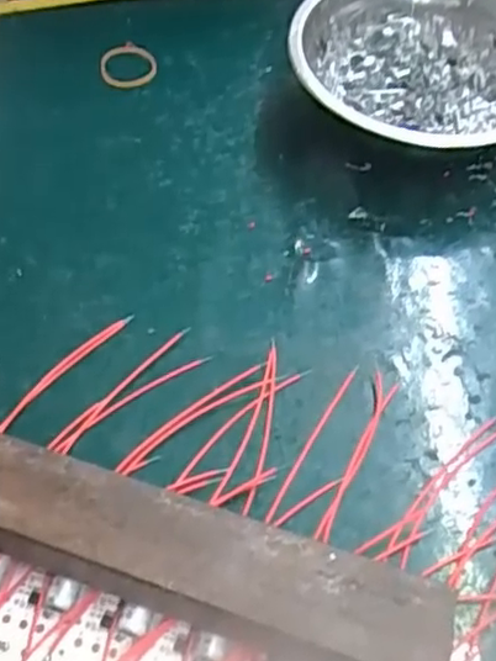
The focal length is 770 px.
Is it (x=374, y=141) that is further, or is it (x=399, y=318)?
(x=374, y=141)

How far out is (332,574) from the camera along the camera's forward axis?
0.24 metres

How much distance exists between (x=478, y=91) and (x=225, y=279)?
160 millimetres

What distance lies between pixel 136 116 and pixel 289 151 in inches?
3.11

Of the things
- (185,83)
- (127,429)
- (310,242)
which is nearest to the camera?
(127,429)

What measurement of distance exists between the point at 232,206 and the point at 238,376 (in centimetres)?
9.0

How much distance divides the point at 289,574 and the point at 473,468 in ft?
0.28

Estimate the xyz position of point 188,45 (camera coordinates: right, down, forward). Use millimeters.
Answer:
(-32, -153, 411)

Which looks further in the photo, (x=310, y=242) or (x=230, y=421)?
(x=310, y=242)

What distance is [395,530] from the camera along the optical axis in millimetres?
264

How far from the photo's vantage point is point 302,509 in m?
0.27

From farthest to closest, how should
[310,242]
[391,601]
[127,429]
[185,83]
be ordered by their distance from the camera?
[185,83] → [310,242] → [127,429] → [391,601]

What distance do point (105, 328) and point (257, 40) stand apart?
0.19 m

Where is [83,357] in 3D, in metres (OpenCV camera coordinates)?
(-0.065, 0.010, 0.305)

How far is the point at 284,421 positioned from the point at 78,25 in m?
0.27

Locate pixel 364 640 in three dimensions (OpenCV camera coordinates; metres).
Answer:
(0.033, 0.089, 0.224)

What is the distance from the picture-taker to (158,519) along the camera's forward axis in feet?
0.82

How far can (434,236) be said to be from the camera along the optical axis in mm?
339

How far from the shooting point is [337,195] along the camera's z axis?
0.35 metres

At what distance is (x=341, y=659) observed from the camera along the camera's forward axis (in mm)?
224

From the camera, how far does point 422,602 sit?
237 millimetres

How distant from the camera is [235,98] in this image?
1.274ft

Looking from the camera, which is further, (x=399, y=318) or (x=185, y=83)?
(x=185, y=83)
